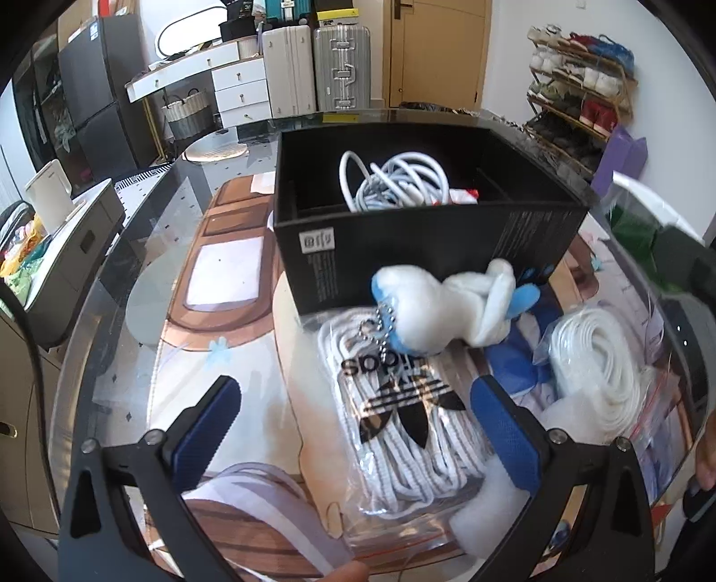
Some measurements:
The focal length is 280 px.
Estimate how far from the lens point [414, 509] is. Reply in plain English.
Point [414, 509] sits 8 centimetres from the camera.
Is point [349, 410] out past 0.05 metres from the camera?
Yes
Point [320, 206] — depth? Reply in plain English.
From where the picture was taken, point [320, 206] is about 21 centimetres away.
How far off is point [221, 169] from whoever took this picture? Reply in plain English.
Point [221, 169] is at a depth of 30 centimetres.
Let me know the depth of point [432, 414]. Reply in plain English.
The distance from the camera to point [432, 414] is 10 centimetres.
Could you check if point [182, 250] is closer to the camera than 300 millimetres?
Yes
